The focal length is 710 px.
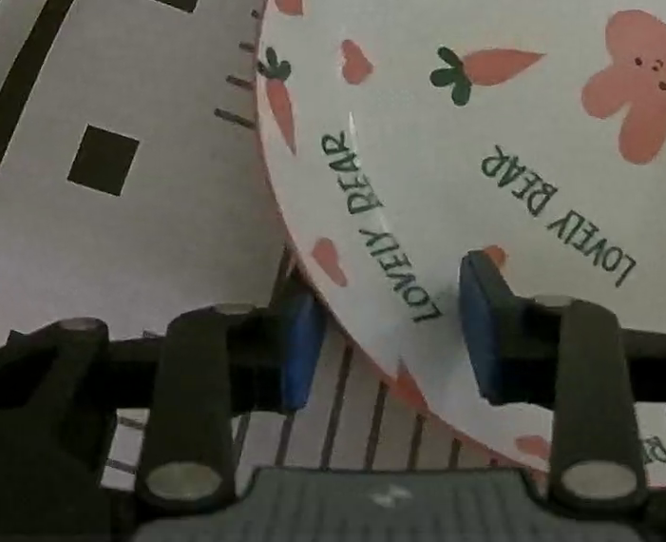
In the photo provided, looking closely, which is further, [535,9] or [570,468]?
[535,9]

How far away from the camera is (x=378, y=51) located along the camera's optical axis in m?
0.18

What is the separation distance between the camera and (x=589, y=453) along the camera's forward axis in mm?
68

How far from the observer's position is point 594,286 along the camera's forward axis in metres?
0.18

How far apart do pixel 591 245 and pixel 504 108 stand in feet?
0.14

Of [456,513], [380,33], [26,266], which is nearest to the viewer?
[456,513]

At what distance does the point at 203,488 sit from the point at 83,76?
13.5 cm

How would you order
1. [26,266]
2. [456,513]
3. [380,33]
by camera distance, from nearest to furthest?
[456,513] → [26,266] → [380,33]

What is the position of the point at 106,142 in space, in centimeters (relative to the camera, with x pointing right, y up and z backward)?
(-5.6, 3.0, -16.8)

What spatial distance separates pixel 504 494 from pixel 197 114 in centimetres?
13.4

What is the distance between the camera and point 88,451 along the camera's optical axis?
8.3 cm

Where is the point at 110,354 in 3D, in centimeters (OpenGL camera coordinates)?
(-3.0, -1.2, -9.4)

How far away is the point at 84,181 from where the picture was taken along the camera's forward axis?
164 mm

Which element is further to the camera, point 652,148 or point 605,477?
point 652,148

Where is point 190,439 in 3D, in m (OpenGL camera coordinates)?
(-0.015, -0.018, -0.074)

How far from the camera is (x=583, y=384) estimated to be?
0.261 feet

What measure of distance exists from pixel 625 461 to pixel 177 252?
12.0 cm

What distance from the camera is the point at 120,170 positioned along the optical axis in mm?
167

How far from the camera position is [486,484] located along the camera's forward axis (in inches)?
2.63

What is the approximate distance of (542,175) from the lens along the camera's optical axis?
18.2cm

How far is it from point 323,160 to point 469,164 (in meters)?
0.04

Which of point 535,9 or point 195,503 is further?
point 535,9

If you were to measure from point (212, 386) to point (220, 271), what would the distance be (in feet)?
0.28
